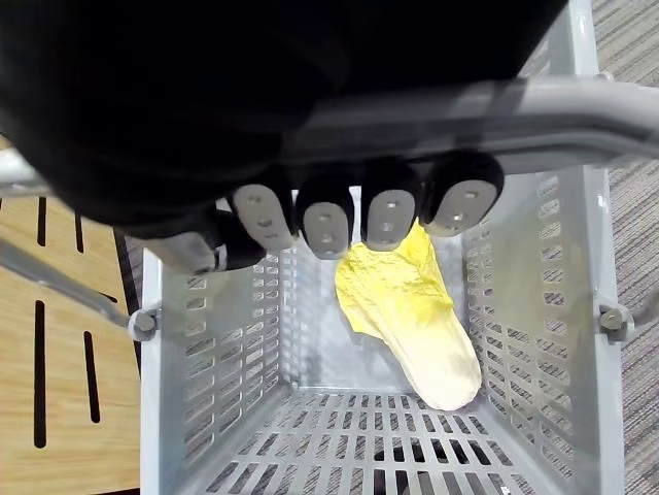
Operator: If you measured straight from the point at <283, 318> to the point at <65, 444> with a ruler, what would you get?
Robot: About 552 millimeters.
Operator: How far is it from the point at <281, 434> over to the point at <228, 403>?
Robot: About 52 millimeters.
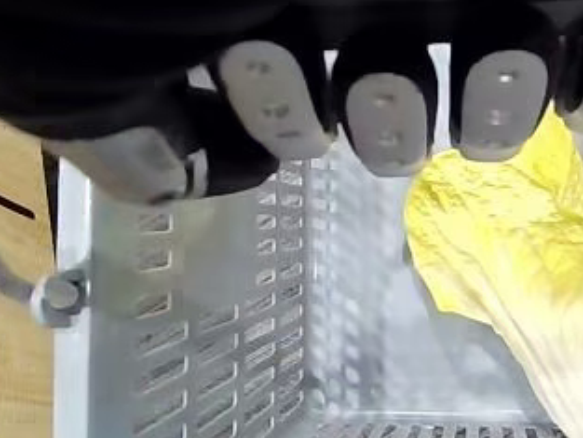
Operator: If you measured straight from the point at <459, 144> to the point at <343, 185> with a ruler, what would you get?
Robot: About 248 millimeters.
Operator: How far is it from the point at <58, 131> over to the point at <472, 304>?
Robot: About 255 millimeters.
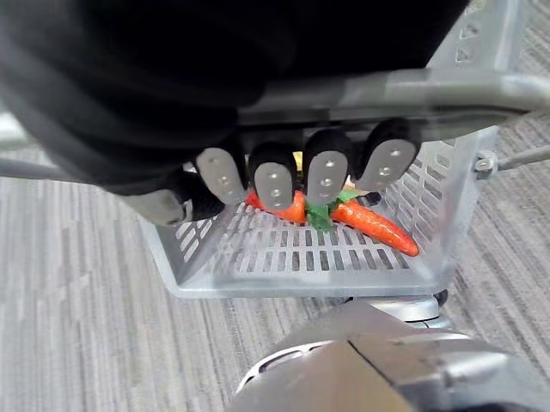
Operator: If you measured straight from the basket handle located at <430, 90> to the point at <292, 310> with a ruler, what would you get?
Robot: About 707 millimeters.
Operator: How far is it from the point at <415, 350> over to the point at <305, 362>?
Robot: About 56 millimeters.
